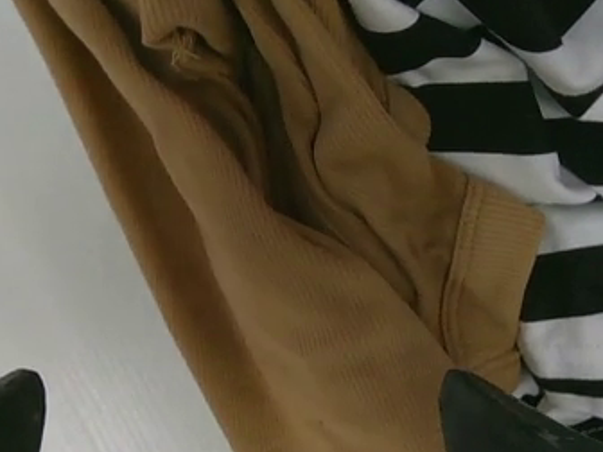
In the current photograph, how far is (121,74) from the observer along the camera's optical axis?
0.18 m

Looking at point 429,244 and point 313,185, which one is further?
point 429,244

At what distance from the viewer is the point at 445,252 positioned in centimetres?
21.0

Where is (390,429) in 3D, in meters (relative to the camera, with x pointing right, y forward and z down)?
(0.024, 0.190, 0.056)

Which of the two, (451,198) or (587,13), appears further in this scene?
(451,198)

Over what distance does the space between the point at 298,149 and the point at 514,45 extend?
5.6 centimetres

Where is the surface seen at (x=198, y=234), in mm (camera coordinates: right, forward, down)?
(-32, 216, 3)

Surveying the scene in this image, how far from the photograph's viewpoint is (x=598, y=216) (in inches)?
7.93

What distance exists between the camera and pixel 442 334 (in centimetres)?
21.4

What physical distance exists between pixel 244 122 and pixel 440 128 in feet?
0.19

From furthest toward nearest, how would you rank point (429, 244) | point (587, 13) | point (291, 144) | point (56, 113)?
point (56, 113)
point (429, 244)
point (291, 144)
point (587, 13)

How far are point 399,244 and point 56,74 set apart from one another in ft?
0.37

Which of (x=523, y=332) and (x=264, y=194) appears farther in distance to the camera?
(x=523, y=332)

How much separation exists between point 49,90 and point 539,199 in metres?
0.22

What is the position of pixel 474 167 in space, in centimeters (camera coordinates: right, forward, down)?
(4.9, 20.7, -1.6)

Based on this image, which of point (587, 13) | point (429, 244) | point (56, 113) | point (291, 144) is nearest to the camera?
point (587, 13)

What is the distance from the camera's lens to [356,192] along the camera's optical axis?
0.18m

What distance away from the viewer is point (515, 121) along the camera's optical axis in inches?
7.66

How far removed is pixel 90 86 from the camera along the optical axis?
0.21m

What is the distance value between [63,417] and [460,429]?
255mm

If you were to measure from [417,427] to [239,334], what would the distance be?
0.199 feet

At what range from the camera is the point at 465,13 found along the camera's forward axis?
0.583ft

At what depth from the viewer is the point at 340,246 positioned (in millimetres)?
185
